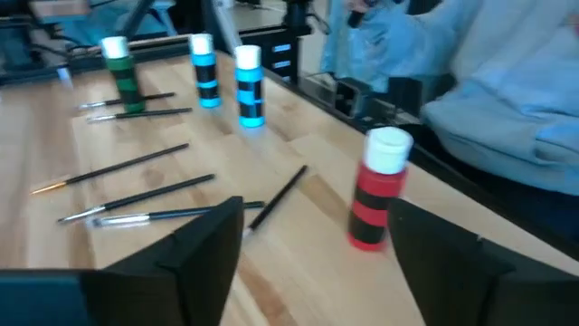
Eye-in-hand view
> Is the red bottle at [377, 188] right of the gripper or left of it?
I'm going with right.
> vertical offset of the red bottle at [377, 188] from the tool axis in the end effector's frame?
The gripper should go 2.7 centimeters down.
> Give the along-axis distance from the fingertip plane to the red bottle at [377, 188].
Roughly 8.4 centimeters.
